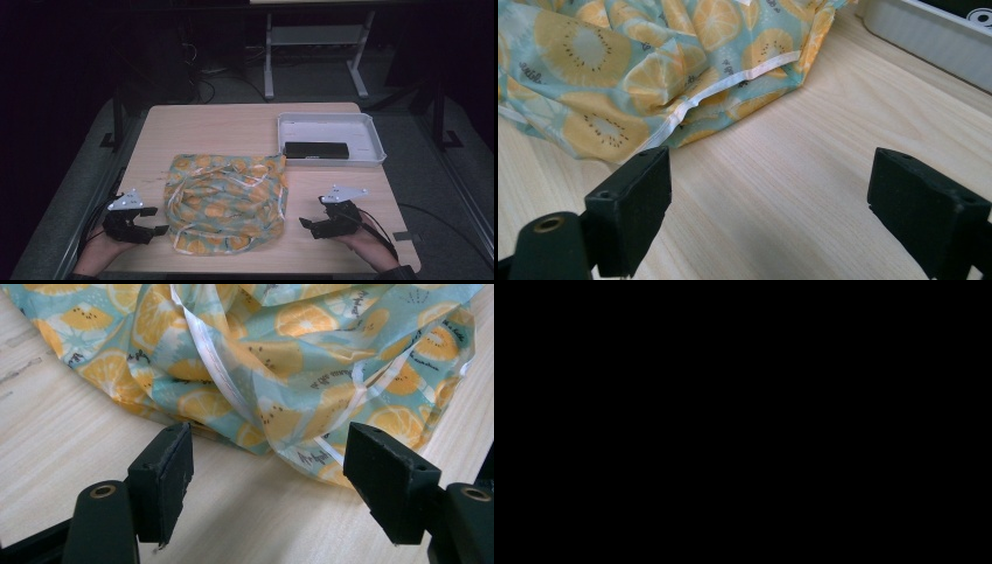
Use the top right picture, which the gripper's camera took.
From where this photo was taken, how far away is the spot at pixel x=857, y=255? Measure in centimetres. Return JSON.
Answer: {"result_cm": 13.4}
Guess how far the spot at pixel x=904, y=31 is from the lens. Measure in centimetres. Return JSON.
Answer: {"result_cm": 19.9}
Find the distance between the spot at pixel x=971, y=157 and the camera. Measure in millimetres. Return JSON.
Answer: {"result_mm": 157}
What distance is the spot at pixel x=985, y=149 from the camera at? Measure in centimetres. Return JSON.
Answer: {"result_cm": 15.9}
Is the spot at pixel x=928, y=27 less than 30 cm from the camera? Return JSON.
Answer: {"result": true}
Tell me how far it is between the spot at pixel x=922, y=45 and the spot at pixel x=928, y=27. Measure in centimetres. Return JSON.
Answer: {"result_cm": 1.4}
